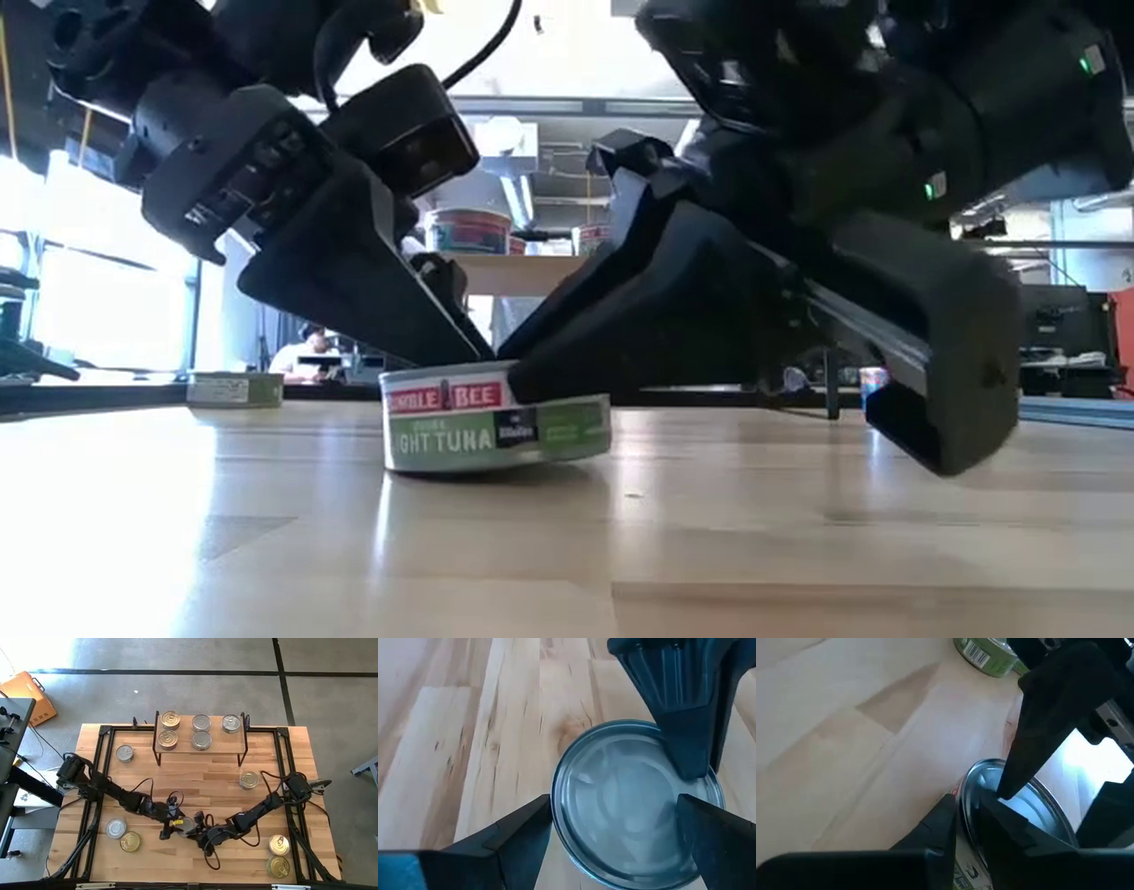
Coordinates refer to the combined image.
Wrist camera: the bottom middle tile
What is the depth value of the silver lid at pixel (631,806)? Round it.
0.11 m
